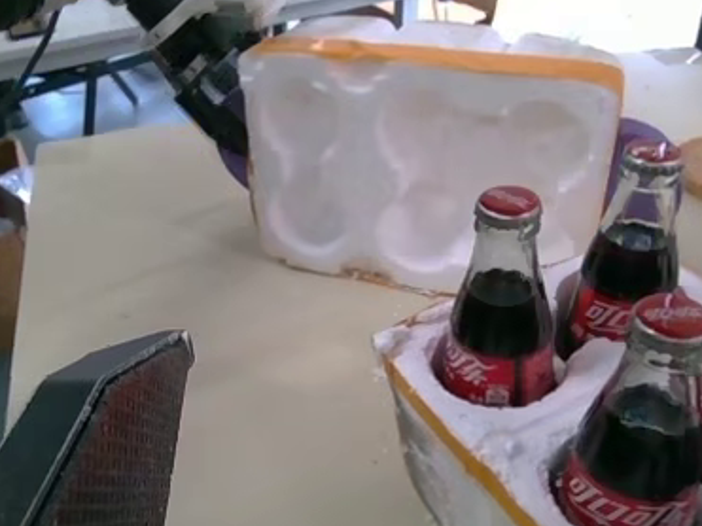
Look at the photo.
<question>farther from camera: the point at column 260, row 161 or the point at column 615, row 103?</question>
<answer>The point at column 260, row 161.</answer>
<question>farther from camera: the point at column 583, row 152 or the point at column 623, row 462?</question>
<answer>The point at column 583, row 152.</answer>
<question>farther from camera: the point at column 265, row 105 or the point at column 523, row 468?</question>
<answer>The point at column 265, row 105.</answer>
